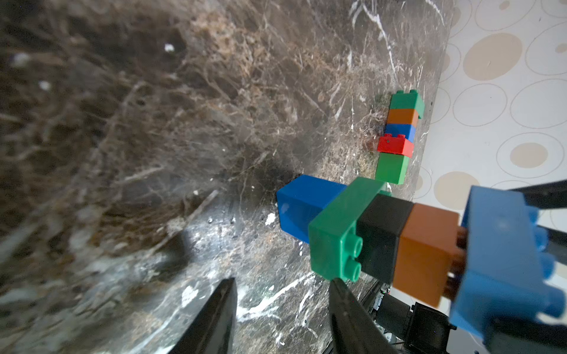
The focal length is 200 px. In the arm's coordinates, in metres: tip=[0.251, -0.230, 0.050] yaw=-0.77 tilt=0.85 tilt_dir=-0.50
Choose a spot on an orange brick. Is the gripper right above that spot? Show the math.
Orange brick: at (398, 116)
Going straight down, the gripper lands at: (232, 252)
Gap right in the image ≈ 0.264 m
Gap up in the image ≈ 0.077 m
Image right, in the arm's axes = (cos(yaw), sin(yaw)) = (cos(-0.77), sin(-0.77)) = (0.718, -0.696)
Image up, in the arm's axes = (-sin(yaw), cos(yaw)) = (0.696, 0.718)
Move = gap right × image right + gap up × image up = 0.264 × (0.718, -0.696) + 0.077 × (0.696, 0.718) = (0.243, -0.128) m
New position = tip + move = (0.251, -0.230) + (0.243, -0.128) = (0.494, -0.358) m
Length of the move = √(0.243² + (-0.128)²) = 0.275 m
Lined up (within 0.02 m)? 0.275 ≥ 0.02, so no
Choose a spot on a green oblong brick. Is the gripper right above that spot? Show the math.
Green oblong brick: at (335, 244)
Going straight down, the gripper lands at: (232, 252)
Gap right in the image ≈ 0.022 m
Gap up in the image ≈ 0.019 m
Image right, in the arm's axes = (cos(yaw), sin(yaw)) = (cos(-0.77), sin(-0.77)) = (0.718, -0.696)
Image up, in the arm's axes = (-sin(yaw), cos(yaw)) = (0.696, 0.718)
Move = gap right × image right + gap up × image up = 0.022 × (0.718, -0.696) + 0.019 × (0.696, 0.718) = (0.029, -0.002) m
New position = tip + move = (0.251, -0.230) + (0.029, -0.002) = (0.280, -0.232) m
Length of the move = √(0.029² + (-0.002)²) = 0.029 m
Lined up (within 0.02 m)? 0.029 ≥ 0.02, so no
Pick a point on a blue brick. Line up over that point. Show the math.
Blue brick: at (306, 196)
Going straight down, the gripper lands at: (232, 252)
Gap right in the image ≈ 0.044 m
Gap up in the image ≈ 0.028 m
Image right, in the arm's axes = (cos(yaw), sin(yaw)) = (cos(-0.77), sin(-0.77)) = (0.718, -0.696)
Image up, in the arm's axes = (-sin(yaw), cos(yaw)) = (0.696, 0.718)
Move = gap right × image right + gap up × image up = 0.044 × (0.718, -0.696) + 0.028 × (0.696, 0.718) = (0.051, -0.011) m
New position = tip + move = (0.251, -0.230) + (0.051, -0.011) = (0.302, -0.241) m
Length of the move = √(0.051² + (-0.011)²) = 0.052 m
Lined up already (within 0.02 m)? 0.052 ≥ 0.02, so no
